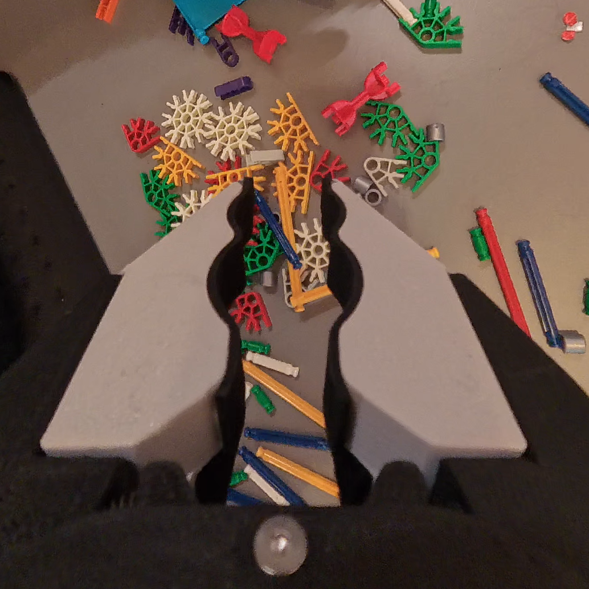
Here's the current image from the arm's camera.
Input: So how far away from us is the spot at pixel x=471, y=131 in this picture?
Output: 242mm
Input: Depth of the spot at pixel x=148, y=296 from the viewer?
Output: 88mm
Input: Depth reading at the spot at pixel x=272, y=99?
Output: 272mm
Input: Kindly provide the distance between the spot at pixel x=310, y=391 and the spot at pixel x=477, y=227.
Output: 135mm
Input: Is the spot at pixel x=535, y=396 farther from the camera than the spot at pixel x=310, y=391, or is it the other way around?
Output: The spot at pixel x=310, y=391
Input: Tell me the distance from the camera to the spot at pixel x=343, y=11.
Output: 253mm
